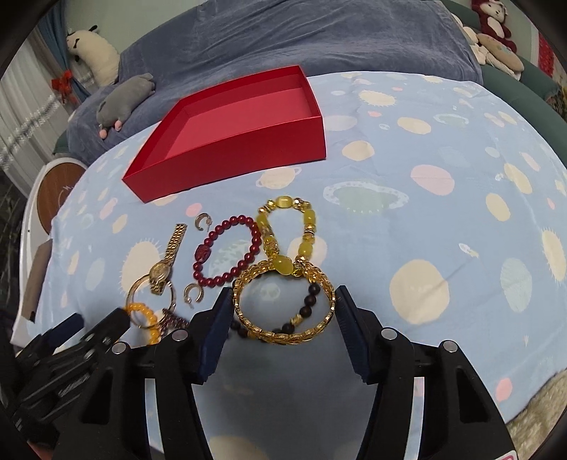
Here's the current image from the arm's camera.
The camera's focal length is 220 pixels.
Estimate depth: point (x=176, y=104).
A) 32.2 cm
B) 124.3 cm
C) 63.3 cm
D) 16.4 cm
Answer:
A
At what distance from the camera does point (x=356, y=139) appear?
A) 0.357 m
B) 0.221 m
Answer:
B
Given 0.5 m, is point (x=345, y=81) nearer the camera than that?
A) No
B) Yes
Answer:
B
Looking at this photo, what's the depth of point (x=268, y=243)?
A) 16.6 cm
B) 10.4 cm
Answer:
A
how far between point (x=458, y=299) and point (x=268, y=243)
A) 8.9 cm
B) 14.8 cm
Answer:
B
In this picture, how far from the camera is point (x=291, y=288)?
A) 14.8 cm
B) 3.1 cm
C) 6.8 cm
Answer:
A
